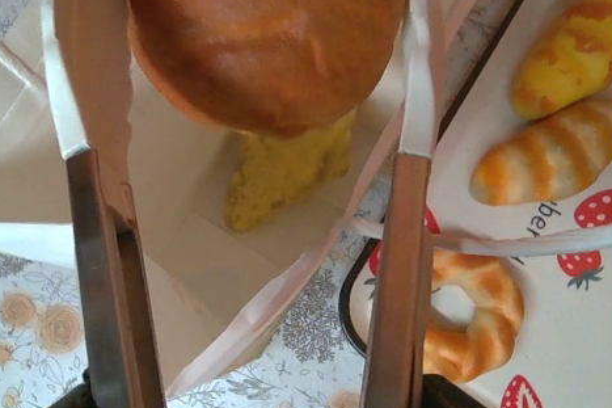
Question: Suppose a hand passes sideways just in front of the lens, blocking the round brown bun near (266,13) earlier than the bread near (552,160). From which side, left or right, did it enter?
Answer: left

Question: Would a block dropped immediately to the image-left of the round brown bun near (266,13) crowd the space between the round brown bun near (266,13) and the bread near (552,160)?
Answer: no

Question: Relative to the bread near (552,160), does the round brown bun near (266,13) belong to the background or the foreground of the shot?
Answer: the foreground

Question: Would the bread near (552,160) need a longer hook than the round brown bun near (266,13) to pull it in to the camera?
Answer: yes

